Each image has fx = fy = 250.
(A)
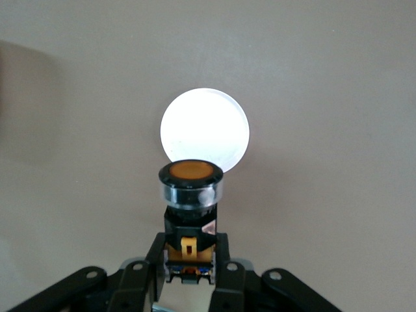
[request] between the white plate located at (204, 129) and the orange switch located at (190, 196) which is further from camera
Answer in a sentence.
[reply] Given the white plate located at (204, 129) and the orange switch located at (190, 196), the farther one from the lens is the white plate.
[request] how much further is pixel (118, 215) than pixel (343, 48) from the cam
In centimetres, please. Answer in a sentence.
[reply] The front-to-back separation from pixel (343, 48) back to pixel (118, 215) is 11.5 centimeters.
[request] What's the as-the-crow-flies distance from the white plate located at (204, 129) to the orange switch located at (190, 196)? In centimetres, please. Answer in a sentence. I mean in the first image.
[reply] The 3D distance between the white plate located at (204, 129) and the orange switch located at (190, 196) comes to 41.3 centimeters.
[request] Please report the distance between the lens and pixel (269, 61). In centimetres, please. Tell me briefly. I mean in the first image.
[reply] Measured from the camera, pixel (269, 61) is 49.9 centimeters away.
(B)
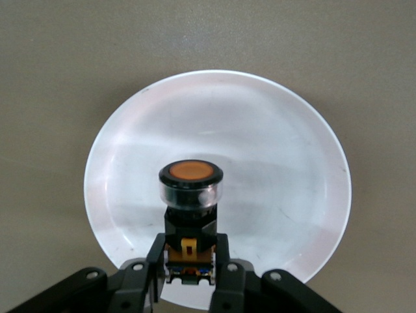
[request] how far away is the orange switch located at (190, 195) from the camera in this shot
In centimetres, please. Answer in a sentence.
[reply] The depth at the orange switch located at (190, 195) is 12.7 centimeters.
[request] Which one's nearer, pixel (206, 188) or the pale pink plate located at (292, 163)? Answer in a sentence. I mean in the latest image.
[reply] Between pixel (206, 188) and the pale pink plate located at (292, 163), the one that comes first in depth is pixel (206, 188).
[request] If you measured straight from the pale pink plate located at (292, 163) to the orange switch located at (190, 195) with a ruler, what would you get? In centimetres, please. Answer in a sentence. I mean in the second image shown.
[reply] The pale pink plate located at (292, 163) and the orange switch located at (190, 195) sit about 8.6 centimeters from each other.
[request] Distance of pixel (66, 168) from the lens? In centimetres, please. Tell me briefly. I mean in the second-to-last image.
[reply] Looking through the camera, pixel (66, 168) is about 58.2 centimeters away.
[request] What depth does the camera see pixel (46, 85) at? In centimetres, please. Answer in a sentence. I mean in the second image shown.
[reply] The distance from the camera to pixel (46, 85) comes out to 17.7 centimeters.
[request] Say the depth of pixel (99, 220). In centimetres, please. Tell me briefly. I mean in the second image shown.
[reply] The z-distance from the camera to pixel (99, 220) is 19.0 centimeters.
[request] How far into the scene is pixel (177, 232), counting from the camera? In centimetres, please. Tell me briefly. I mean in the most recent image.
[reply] Looking through the camera, pixel (177, 232) is about 13.4 centimeters away.
